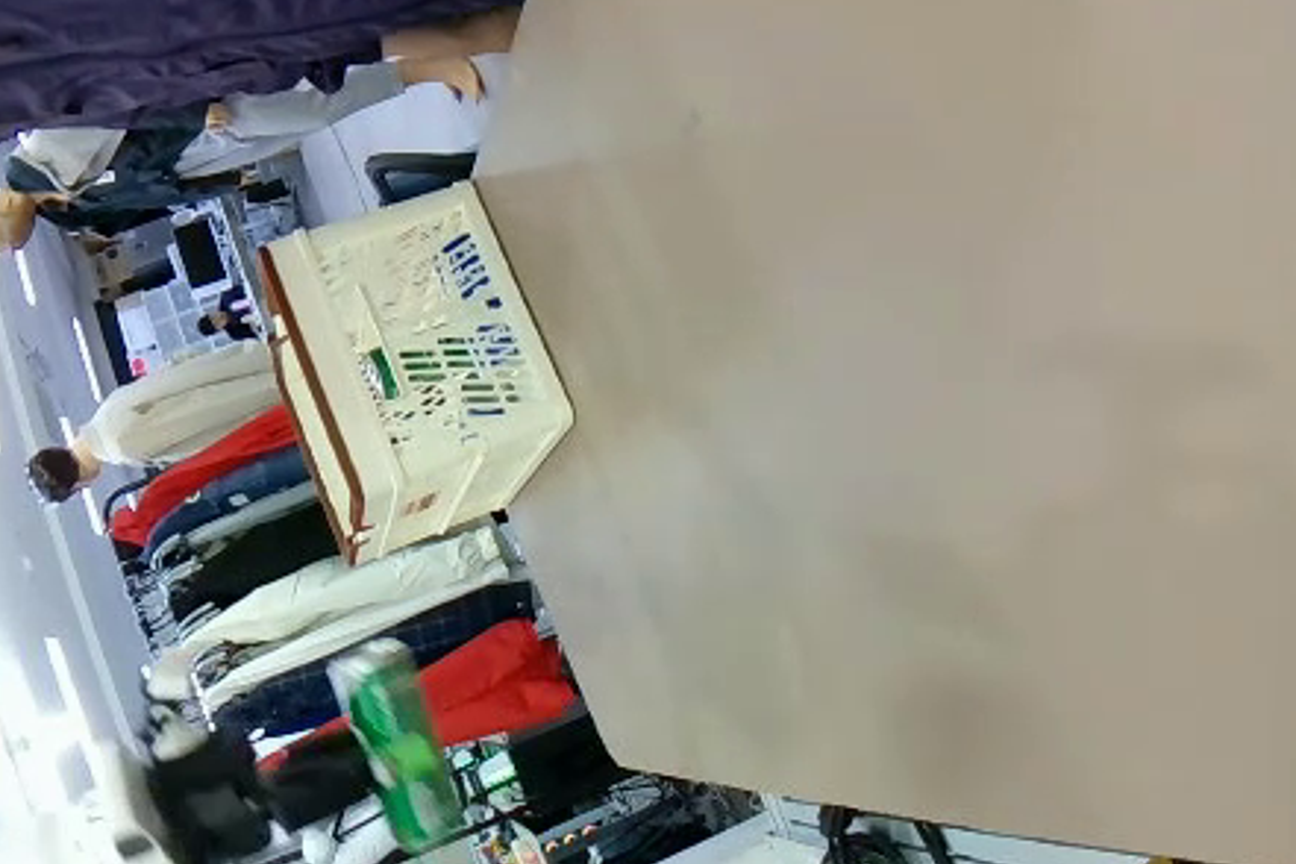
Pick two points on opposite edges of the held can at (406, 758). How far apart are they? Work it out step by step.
True size: about 13.6 cm
Opposite edges: (362, 648), (440, 842)
Apparent size = sqrt((440 - 362)^2 + (842 - 648)^2) = 209 px
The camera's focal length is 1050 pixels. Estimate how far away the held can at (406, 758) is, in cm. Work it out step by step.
Distance from the camera = focal length * true size / apparent size = 1050 * 13.6 / 209 = 68.3 cm
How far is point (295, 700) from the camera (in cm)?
226.4
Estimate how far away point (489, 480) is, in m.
1.035
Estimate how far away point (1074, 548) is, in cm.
38.7
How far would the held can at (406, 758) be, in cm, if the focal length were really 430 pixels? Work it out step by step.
Distance from the camera = focal length * true size / apparent size = 430 * 13.6 / 209 = 28.0 cm
